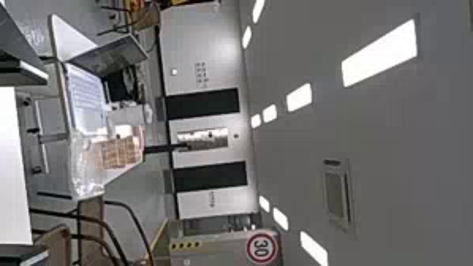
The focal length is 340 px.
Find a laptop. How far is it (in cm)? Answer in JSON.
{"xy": [106, 59], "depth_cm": 122.9}
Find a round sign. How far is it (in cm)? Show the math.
Pixel: (263, 246)
Edges: (262, 233), (262, 265)
Span in pixels = 265 − 233 = 32 px
Physical span ≈ 45.4 cm
Depth = focal length × physical span ÷ span in pixels = 340 × 45.4 ÷ 32 = 482.4 cm
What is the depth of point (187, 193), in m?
9.38
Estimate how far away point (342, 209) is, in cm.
410.8
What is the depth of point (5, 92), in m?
0.56
